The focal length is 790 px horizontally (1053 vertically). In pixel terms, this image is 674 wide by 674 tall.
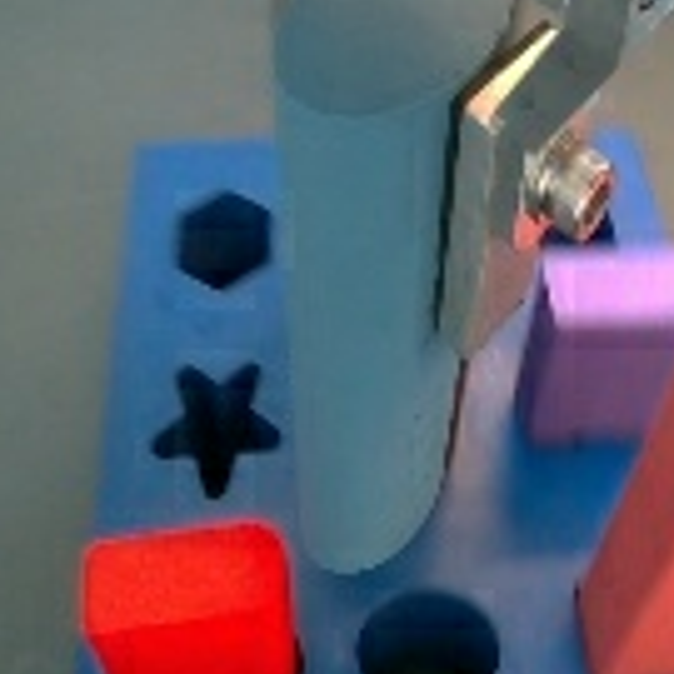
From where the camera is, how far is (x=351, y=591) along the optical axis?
253 mm

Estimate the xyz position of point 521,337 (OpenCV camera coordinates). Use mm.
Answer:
(73, 0, 306)

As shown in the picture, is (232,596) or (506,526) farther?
(506,526)

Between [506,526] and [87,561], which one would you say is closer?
[87,561]

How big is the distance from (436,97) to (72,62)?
0.401 m

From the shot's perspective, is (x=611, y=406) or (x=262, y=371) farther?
(x=262, y=371)

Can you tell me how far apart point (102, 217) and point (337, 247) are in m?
0.304

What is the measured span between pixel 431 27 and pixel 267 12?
39.1 cm

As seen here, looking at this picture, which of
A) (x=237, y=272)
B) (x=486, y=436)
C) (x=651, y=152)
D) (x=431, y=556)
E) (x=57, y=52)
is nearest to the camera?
(x=431, y=556)

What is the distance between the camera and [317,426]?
0.510ft

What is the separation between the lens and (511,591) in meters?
0.254

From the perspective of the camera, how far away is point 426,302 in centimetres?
13.4

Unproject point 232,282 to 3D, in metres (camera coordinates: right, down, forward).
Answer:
(-0.049, -0.019, 0.370)

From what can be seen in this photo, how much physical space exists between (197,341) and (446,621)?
0.122 m

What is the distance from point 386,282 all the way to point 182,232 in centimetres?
22.2

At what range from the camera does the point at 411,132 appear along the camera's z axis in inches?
4.35

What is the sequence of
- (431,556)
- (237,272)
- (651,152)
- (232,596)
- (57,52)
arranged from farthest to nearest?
(57,52) > (651,152) > (237,272) > (431,556) > (232,596)

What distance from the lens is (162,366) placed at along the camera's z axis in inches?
11.64

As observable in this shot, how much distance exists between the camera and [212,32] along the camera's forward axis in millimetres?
477

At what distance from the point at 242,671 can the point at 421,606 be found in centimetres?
6.9

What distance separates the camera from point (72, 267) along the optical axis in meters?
0.386

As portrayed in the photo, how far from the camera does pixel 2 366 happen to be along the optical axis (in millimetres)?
357

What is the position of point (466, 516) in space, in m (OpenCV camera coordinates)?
(0.045, 0.047, 0.267)
